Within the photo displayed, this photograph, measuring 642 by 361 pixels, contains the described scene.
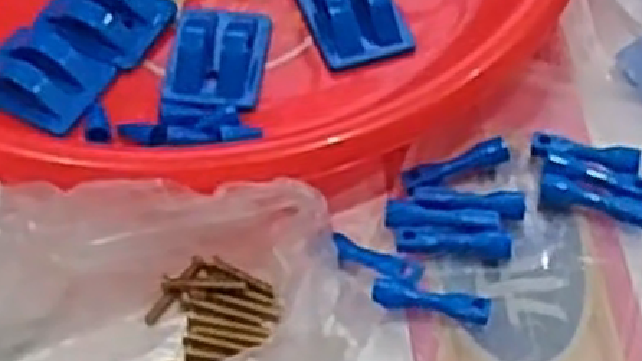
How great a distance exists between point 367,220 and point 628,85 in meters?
0.112

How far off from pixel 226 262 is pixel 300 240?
1.26 inches

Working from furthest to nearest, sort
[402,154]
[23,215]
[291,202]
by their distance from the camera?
[402,154], [291,202], [23,215]

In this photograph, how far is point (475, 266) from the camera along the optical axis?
362 millimetres

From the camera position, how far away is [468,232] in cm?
35.9

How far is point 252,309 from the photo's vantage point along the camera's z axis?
0.354m

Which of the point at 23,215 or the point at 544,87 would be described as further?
the point at 544,87

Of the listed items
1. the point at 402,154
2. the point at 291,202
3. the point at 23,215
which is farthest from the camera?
the point at 402,154

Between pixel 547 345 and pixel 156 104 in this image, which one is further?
pixel 156 104

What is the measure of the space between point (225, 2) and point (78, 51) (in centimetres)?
5.9

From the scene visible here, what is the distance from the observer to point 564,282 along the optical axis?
35.9 centimetres

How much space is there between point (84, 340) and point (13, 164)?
6.1 cm

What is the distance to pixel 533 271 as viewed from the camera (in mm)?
361

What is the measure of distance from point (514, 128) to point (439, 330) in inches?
3.38

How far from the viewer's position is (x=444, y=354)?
0.347 metres

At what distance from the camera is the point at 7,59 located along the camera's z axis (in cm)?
40.1

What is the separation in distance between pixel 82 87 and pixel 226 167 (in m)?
0.062

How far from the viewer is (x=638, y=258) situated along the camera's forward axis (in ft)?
1.193

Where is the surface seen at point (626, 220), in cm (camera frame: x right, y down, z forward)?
(10.1, 1.3, 36.7)

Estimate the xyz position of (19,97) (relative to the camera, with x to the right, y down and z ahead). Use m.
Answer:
(-0.105, -0.029, 0.395)

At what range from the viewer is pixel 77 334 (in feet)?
1.167

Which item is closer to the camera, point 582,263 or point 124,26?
point 582,263

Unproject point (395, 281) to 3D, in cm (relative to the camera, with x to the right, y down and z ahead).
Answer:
(2.3, 3.1, 34.7)
